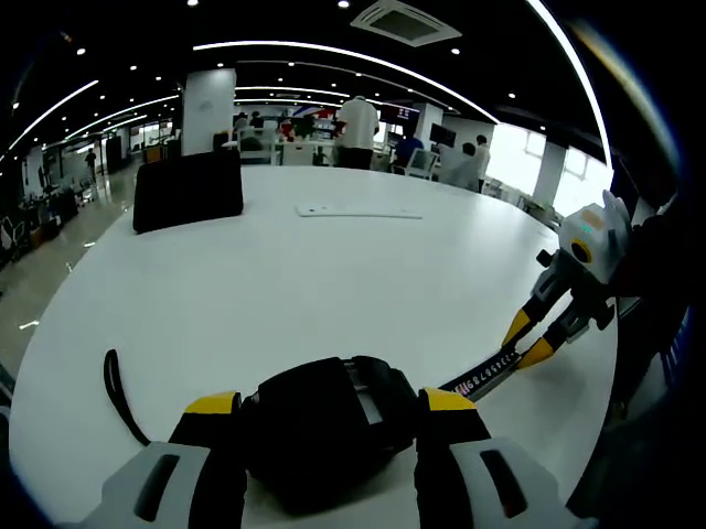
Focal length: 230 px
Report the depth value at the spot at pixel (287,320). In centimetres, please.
21.6 centimetres
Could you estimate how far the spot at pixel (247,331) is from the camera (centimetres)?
19.7 centimetres
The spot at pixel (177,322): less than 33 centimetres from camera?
yes
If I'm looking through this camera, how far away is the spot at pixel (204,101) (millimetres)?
3119 millimetres
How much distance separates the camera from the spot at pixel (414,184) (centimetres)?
91.1 centimetres
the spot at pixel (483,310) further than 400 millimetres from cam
no
